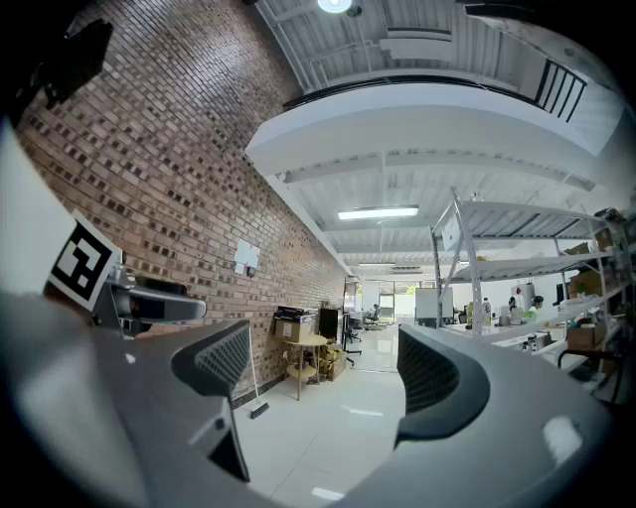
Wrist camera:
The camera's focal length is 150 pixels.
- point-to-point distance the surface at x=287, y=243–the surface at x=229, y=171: 1.2 m.
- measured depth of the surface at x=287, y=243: 2.1 m.
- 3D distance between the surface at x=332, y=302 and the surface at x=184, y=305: 3.9 m.
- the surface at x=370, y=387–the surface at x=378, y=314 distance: 2.9 m.
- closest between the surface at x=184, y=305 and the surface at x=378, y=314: The surface at x=184, y=305.
